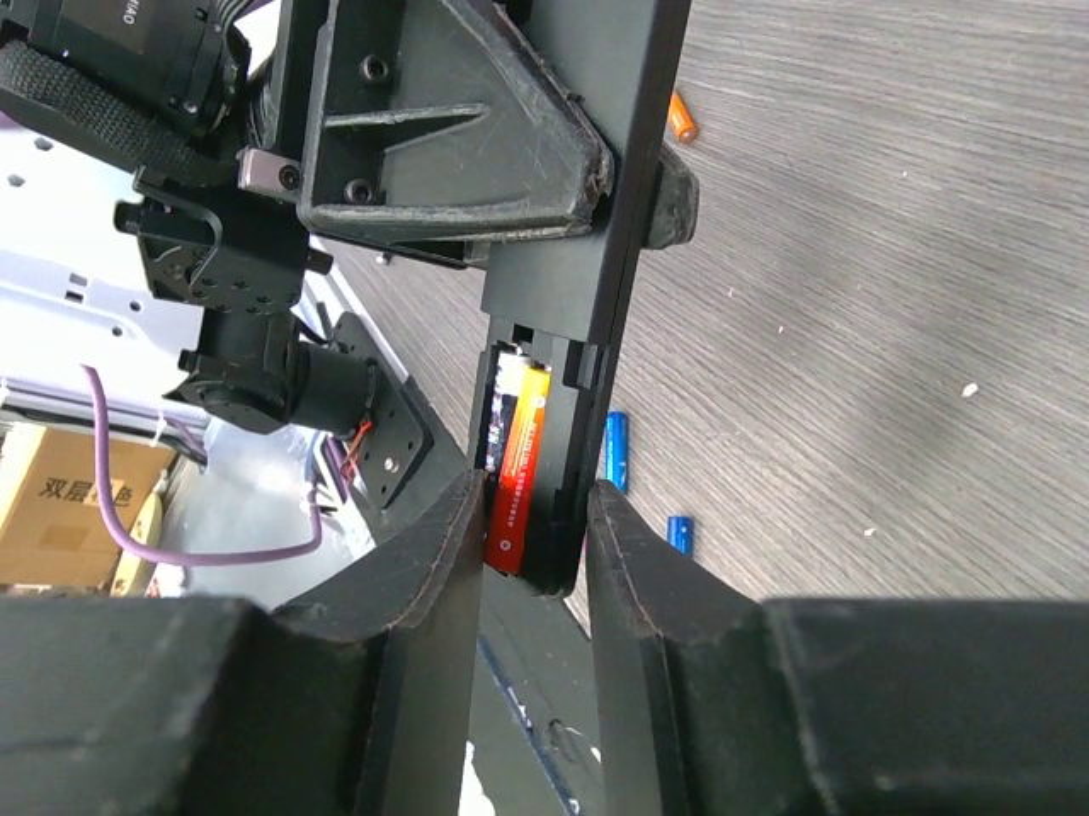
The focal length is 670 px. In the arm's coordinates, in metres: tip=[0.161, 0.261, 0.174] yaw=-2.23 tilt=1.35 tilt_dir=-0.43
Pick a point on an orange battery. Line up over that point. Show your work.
Orange battery: pixel (504, 544)
Going straight down, the gripper lands at: (831, 564)
Gap right in the picture ~ 0.002 m
Gap up in the picture ~ -0.015 m, ignoring height (the point only appears above the landing spot because of the viewpoint)
Picture right, in the arm's axes = (cos(yaw), sin(yaw)) = (cos(-2.23), sin(-2.23)) = (-0.612, -0.790)
Picture up, in the arm's axes = (-sin(yaw), cos(yaw)) = (0.790, -0.612)
Move = gap right * picture right + gap up * picture up = 0.002 * (-0.612, -0.790) + (-0.015) * (0.790, -0.612) = (-0.013, 0.008) m
Target = tip + move = (0.161, 0.261) + (-0.013, 0.008) = (0.148, 0.269) m
Distance to move = sqrt((-0.013)**2 + 0.008**2) = 0.015 m
Already lined up (within 0.02 m)? 0.015 < 0.02, so yes
